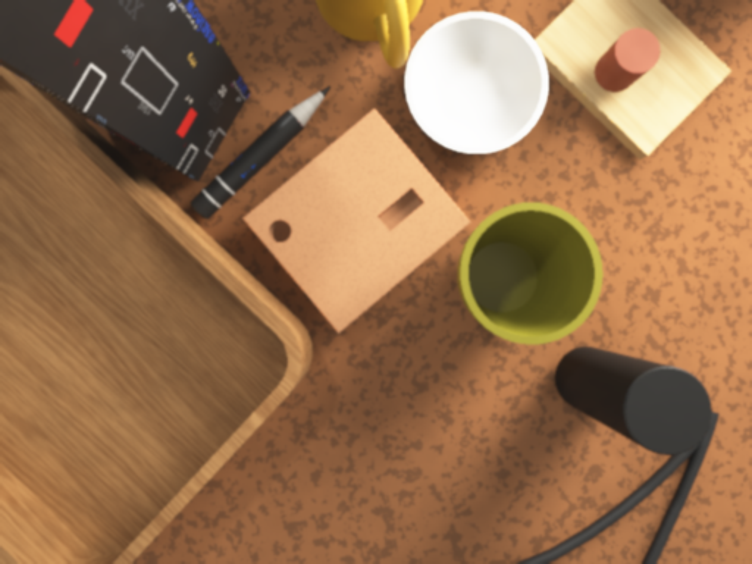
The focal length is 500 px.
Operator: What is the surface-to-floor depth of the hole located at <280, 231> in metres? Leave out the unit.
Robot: 0.01
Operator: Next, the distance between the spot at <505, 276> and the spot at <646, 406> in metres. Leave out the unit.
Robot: 0.10
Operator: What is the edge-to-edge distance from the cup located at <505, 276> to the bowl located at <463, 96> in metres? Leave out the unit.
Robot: 0.04
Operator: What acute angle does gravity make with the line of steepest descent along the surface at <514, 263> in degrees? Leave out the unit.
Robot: 90
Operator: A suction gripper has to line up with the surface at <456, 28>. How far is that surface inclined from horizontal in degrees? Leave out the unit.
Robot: 62
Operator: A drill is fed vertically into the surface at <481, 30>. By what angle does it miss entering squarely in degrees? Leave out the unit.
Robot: 61
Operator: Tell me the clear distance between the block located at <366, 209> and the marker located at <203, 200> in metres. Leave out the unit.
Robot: 0.02
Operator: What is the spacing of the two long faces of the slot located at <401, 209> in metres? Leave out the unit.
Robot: 0.01
